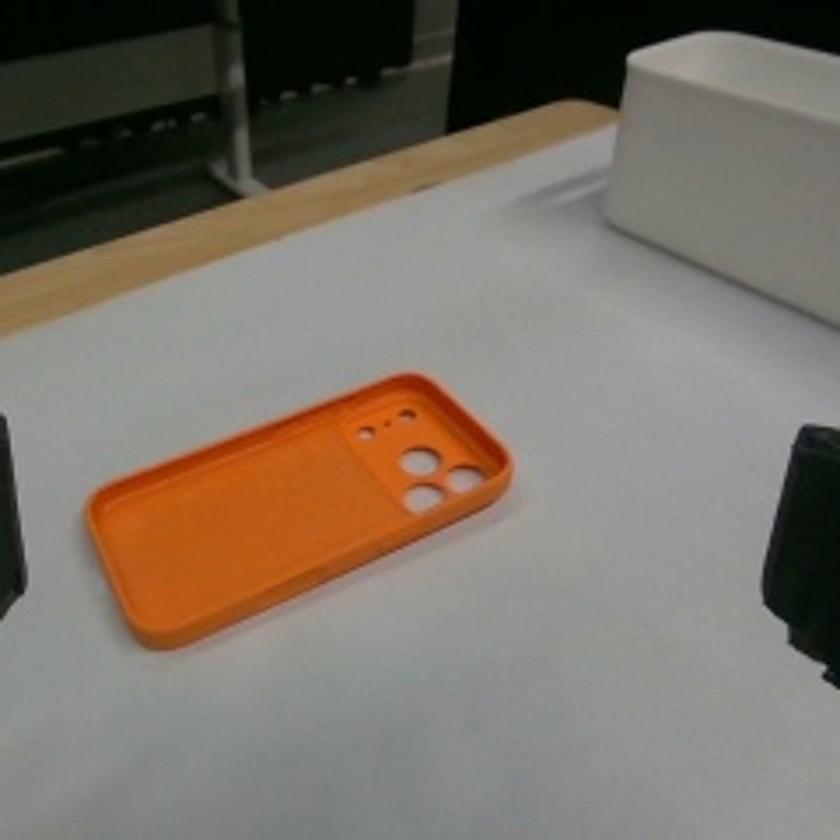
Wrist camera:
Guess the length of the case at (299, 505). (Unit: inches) 6.0
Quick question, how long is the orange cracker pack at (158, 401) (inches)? not visible
